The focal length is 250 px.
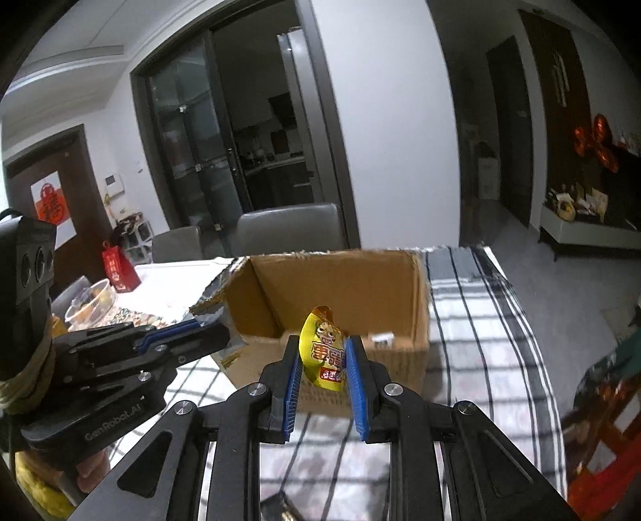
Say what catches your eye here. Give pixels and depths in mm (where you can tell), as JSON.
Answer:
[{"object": "open cardboard box", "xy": [417, 353], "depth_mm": 165}, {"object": "red bag", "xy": [118, 269], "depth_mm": 694}, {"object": "clear bowl", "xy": [86, 301]}, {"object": "dark packet", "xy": [281, 505]}, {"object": "yellow snack packet", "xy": [325, 353], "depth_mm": 112}, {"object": "red-draped chair", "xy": [601, 441]}]

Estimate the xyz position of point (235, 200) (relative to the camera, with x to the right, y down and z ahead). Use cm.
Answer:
(-64.7, -54.9, 165.7)

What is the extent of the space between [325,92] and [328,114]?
0.128m

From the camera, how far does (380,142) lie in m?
1.110

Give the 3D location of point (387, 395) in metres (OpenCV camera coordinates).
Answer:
(0.021, 0.041, 0.076)

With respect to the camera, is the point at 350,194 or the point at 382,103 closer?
the point at 382,103

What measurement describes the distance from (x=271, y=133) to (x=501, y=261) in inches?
139.98

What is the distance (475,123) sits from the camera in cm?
232.5

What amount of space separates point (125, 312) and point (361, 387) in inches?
33.62

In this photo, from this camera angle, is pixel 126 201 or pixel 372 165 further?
pixel 126 201

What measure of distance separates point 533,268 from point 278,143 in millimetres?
3722

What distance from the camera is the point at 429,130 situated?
100.1 cm

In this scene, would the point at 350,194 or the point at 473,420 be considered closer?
the point at 473,420

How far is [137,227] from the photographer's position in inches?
67.67

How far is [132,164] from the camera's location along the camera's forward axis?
151.7 centimetres

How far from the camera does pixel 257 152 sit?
3527mm

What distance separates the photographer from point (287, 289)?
1.179 ft

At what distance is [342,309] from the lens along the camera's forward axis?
13.95 inches
